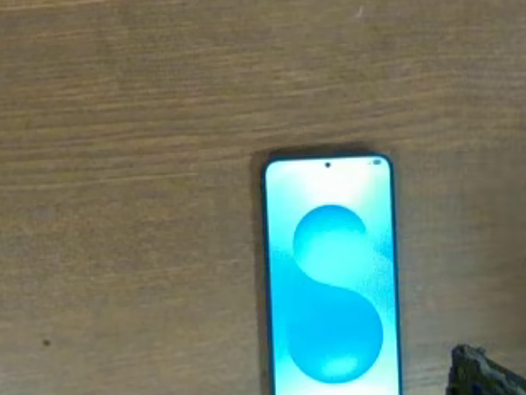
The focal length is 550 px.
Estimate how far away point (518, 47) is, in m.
0.329
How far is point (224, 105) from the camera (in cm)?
32.0
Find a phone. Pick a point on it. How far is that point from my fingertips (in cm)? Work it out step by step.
Where the fingertips would meet: pixel (194, 379), depth ~ 9.5 cm
Phone: pixel (326, 194), depth ~ 31.2 cm
Forward = object depth - fingertip depth = 31.2 - 9.5 = 21.7 cm
Right of the fingertips ~ 7.3 cm
Down from the fingertips ~ -2.9 cm
Total distance = sqrt(forward**2 + right**2 + down**2) = sqrt(21.7**2 + 7.3**2 + (-2.9)**2) = 23.1 cm
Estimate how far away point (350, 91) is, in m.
0.324
